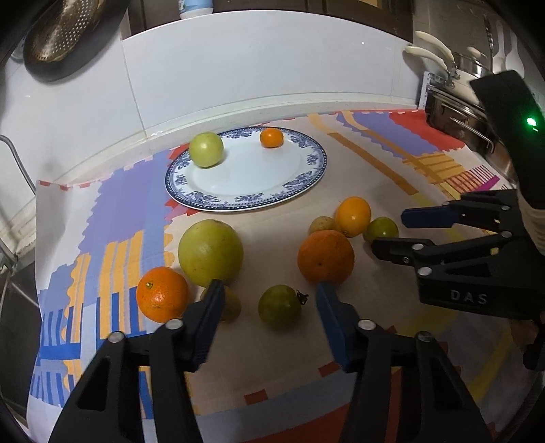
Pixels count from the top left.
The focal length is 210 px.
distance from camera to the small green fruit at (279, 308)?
12.1 cm
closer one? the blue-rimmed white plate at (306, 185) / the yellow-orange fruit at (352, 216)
The yellow-orange fruit
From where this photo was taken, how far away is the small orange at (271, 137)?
28.8 cm
